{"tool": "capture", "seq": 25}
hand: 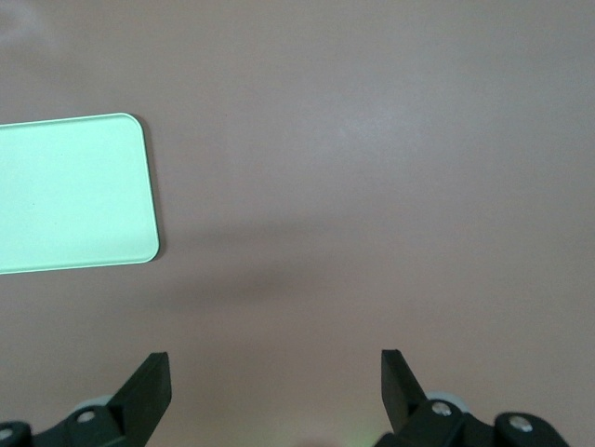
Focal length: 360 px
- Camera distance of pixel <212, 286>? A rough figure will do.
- Depth: 668 millimeters.
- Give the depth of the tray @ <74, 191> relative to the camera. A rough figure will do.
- 644 millimeters from the camera.
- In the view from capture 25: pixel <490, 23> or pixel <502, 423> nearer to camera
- Pretty sure it's pixel <502, 423>.
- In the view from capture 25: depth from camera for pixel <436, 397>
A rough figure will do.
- The depth is 683 millimeters.
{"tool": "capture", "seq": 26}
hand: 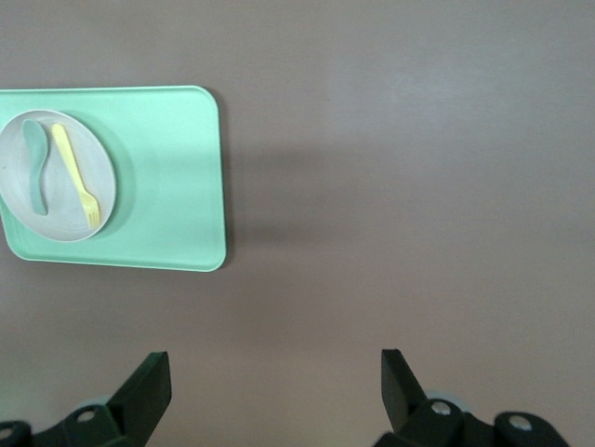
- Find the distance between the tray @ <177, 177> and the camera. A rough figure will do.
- 520 millimeters from the camera.
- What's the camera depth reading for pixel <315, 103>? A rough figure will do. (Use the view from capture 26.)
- Roughly 466 millimeters from the viewpoint.
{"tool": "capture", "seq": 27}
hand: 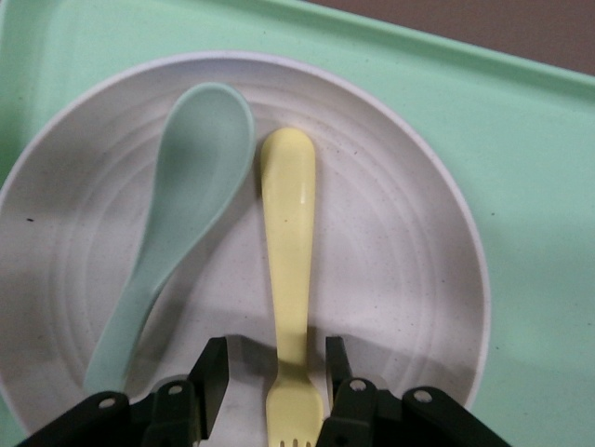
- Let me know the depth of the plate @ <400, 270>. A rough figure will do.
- Its depth is about 157 millimeters.
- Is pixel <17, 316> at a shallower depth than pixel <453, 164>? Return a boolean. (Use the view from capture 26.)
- false
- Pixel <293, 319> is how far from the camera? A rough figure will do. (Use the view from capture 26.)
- Roughly 557 millimeters from the viewpoint.
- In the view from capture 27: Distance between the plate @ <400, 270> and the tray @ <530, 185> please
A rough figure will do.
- I'd say 65 millimeters.
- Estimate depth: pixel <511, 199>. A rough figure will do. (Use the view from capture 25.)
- The camera is 624 millimeters from pixel <511, 199>.
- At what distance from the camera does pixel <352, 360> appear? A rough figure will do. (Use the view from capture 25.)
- About 681 millimeters from the camera.
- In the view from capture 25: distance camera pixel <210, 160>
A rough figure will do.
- Depth: 632 millimeters.
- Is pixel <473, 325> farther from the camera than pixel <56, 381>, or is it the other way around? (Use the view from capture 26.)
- Farther: pixel <56, 381>
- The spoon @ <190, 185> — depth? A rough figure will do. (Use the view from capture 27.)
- Its depth is about 140 millimeters.
